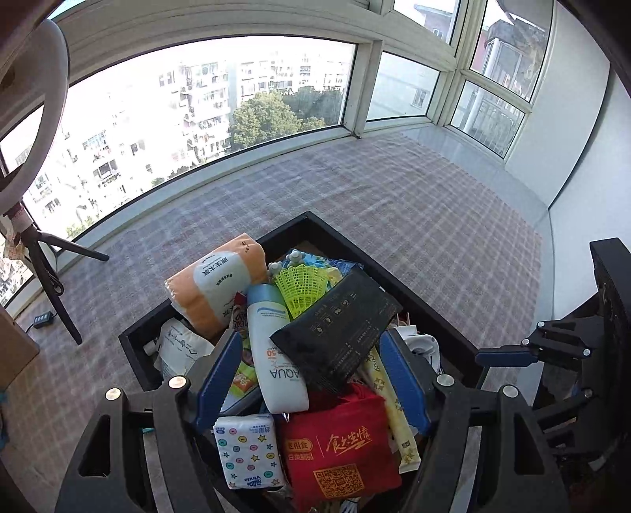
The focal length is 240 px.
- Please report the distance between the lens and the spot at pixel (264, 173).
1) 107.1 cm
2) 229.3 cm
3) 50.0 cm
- 3
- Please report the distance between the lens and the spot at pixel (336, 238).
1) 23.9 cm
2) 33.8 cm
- 2
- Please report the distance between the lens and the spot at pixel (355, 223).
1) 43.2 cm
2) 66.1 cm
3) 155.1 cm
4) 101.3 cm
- 1
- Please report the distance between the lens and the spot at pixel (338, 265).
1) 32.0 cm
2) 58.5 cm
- 1
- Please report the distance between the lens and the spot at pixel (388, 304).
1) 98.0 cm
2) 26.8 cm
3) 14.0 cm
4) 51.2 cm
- 2
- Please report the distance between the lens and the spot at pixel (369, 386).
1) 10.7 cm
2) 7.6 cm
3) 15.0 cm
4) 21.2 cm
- 4
